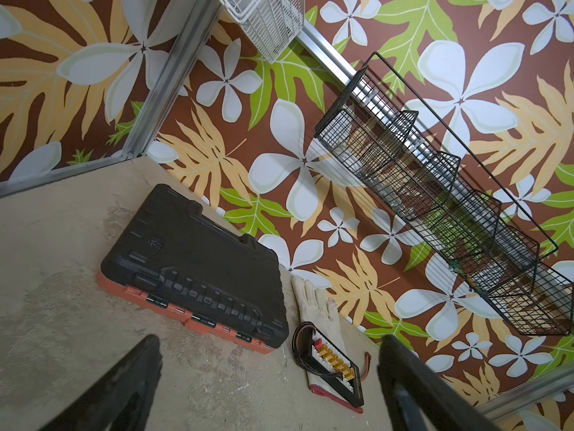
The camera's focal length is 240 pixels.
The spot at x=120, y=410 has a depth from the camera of 6.7 cm.
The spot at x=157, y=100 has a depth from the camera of 49.5 cm.
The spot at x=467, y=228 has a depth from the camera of 55.2 cm.
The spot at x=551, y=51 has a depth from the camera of 45.2 cm.
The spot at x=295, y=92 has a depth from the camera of 50.5 cm.
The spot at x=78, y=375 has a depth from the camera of 20.9 cm.
